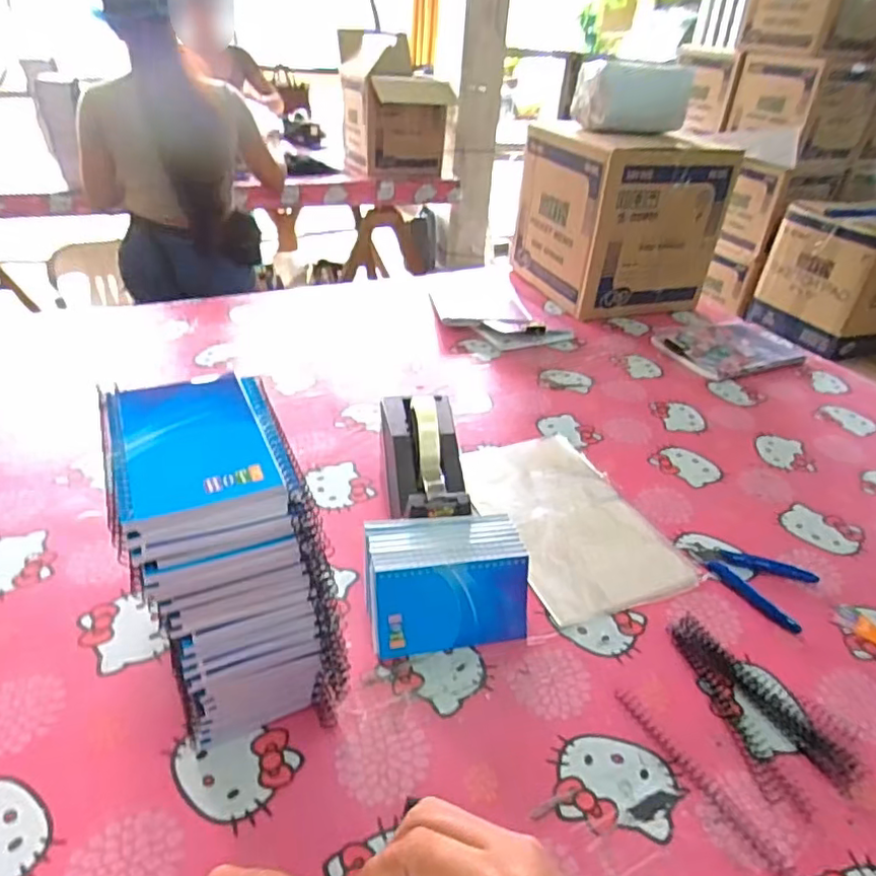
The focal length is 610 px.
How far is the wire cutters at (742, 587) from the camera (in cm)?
60.8
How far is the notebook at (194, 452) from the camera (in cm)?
36.1
